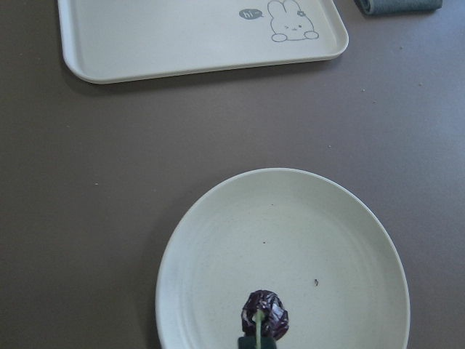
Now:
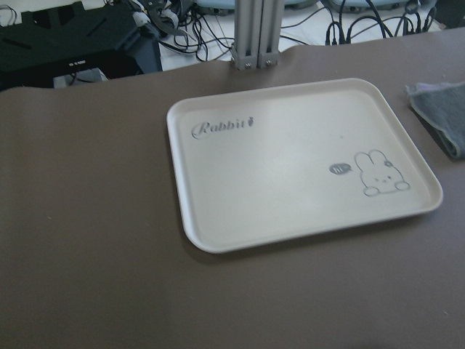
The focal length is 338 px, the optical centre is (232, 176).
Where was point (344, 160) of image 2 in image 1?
[257, 6]
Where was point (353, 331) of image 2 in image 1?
[242, 161]
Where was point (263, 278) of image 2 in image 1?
[154, 111]
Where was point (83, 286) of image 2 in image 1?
out of view
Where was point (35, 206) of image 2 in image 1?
out of view
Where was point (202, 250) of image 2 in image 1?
[84, 80]
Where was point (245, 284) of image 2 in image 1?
[133, 117]
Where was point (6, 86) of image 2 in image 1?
out of view
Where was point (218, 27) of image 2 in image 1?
out of view
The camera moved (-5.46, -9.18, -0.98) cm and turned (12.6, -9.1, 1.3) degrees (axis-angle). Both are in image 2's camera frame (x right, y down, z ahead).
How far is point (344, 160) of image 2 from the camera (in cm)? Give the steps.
Match in image 1: (257, 6)
Lens distortion: small
Without the rotation = (257, 6) rotated by (-12.6, 9.1, -1.3) degrees = (305, 87)
Shift in y = 87 - 160 = -73 px
Pixels from centre = 87 - 176 = -89 px
Depth = (focal length * move down - pixels from centre * move ahead) / shift = (338 * (-9.18) - (-89) * (-0.98)) / (-73) = (-3102.84 - 87.22) / (-73) = -3190.06 / (-73) = 43.7 cm
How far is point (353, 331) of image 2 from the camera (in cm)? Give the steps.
Match in image 1: (242, 161)
Lens distortion: small
Without the rotation = (242, 161) rotated by (-12.6, 9.1, -1.3) degrees = (298, 236)
Shift in y = 236 - 331 = -95 px
Pixels from centre = 236 - 176 = 60 px
Depth = (focal length * move down - pixels from centre * move ahead) / shift = (338 * (-9.18) - 60 * (-0.98)) / (-95) = (-3102.84 - (-58.8)) / (-95) = -3044.04 / (-95) = 32.0 cm
